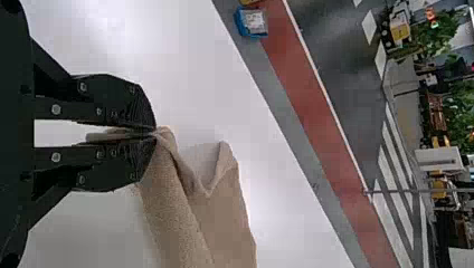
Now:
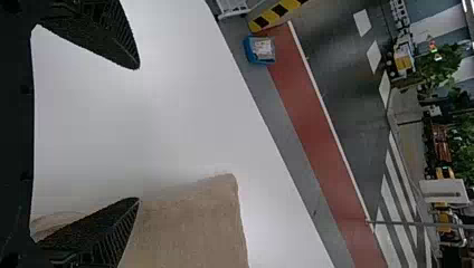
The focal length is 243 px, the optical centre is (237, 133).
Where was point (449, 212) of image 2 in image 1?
[444, 179]
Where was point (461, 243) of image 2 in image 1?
[455, 208]
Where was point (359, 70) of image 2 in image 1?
[354, 42]
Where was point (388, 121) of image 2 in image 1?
[384, 92]
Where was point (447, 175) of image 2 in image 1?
[443, 144]
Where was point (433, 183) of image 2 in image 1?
[428, 152]
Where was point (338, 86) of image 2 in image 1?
[333, 59]
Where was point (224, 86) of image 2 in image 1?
[213, 50]
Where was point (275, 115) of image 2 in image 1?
[271, 90]
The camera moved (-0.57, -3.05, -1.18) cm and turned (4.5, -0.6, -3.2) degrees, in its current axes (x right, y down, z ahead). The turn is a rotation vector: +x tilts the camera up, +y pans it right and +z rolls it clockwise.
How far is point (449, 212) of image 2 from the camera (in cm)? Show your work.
Match in image 1: (444, 179)
Lens distortion: small
With the camera's turn undone = (444, 179) rotated by (-4.5, 0.6, 3.2) degrees = (449, 212)
Parallax in x = 449 − 449 = 0 px, too small to triangulate
Depth by eye ≈ 673.9 cm
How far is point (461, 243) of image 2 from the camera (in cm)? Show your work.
Match in image 1: (455, 208)
Lens distortion: small
With the camera's turn undone = (455, 208) rotated by (-4.5, 0.6, 3.2) degrees = (461, 243)
Parallax in x = 461 − 461 = 0 px, too small to triangulate
Depth by eye ≈ 688.6 cm
